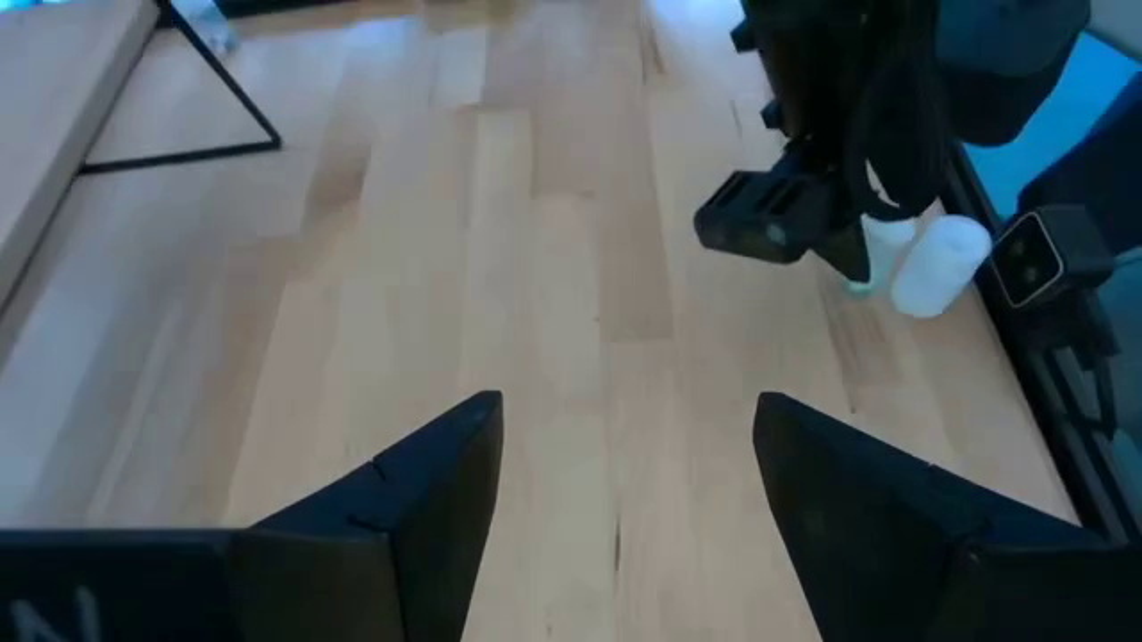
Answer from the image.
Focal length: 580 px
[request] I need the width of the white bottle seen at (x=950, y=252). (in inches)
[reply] Approx. 1.3 inches.
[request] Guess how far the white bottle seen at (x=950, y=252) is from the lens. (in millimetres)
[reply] Approx. 303 millimetres.
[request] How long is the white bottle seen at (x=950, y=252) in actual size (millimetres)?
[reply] Approx. 63 millimetres.
